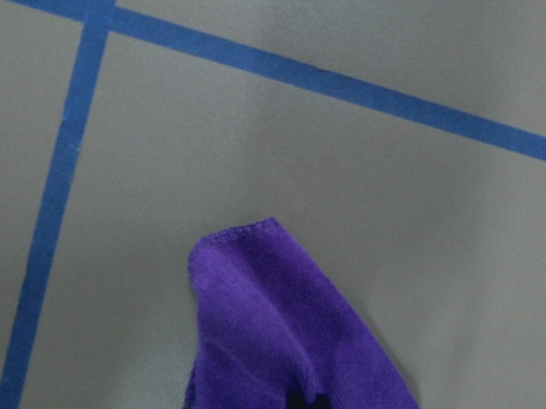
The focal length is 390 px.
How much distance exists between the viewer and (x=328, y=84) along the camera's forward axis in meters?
0.165

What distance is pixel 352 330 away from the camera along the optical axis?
0.169 m

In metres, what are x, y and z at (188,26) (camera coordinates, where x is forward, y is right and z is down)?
(0.159, -0.035, -0.071)

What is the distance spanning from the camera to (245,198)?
16.7cm

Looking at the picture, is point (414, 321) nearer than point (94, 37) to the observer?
No

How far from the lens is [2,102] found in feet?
0.515

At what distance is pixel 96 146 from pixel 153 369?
9.8 centimetres

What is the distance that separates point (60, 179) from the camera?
16.1cm

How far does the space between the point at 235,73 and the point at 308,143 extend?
0.042 metres

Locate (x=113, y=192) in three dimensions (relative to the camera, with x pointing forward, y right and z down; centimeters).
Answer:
(16.3, -6.6, -0.5)

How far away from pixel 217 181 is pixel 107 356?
0.090 m

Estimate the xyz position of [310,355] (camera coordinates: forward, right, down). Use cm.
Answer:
(16.6, 1.5, 6.4)

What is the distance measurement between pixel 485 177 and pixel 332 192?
6.8 centimetres

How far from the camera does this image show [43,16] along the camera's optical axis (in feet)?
0.508

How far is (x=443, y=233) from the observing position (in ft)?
0.574

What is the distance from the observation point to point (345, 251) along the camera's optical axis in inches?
6.79

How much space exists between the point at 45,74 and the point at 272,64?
0.091m

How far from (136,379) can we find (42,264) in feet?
0.208

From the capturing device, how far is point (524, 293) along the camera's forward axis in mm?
181
